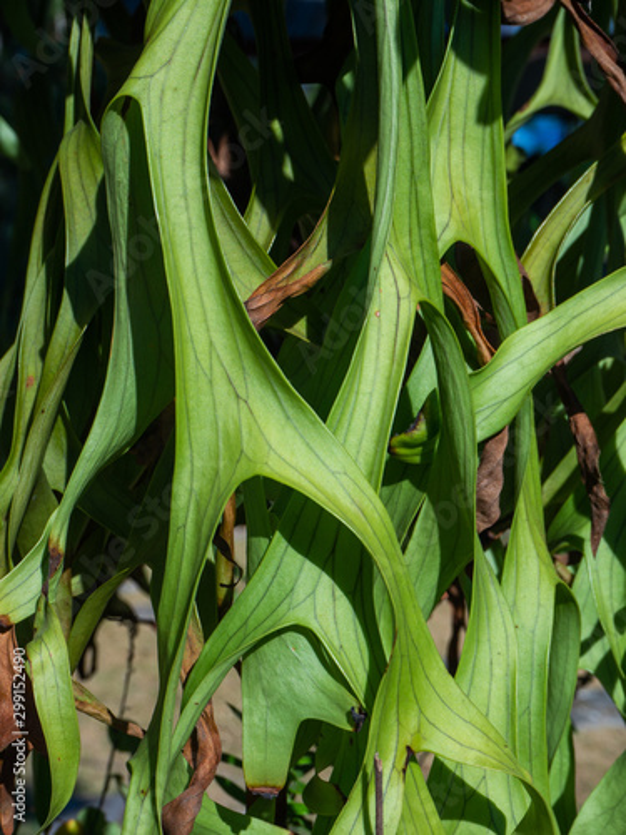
**Question:** In the actual world, the dried brown patch on leaf @ 585,455 is how far from the curled leaf @ 282,288? Report lengths in cm.
**Answer:** 24.3 centimeters or so.

**Question:** How much does the dried brown patch on leaf @ 585,455 measure along its longest side? Report lengths in cm.
**Answer:** Looks like 12.8 centimeters.

**Question:** Looking at the picture, what's the actual width of the curled leaf @ 282,288? Report lengths in cm.
**Answer:** It measures about 1.8 centimeters.

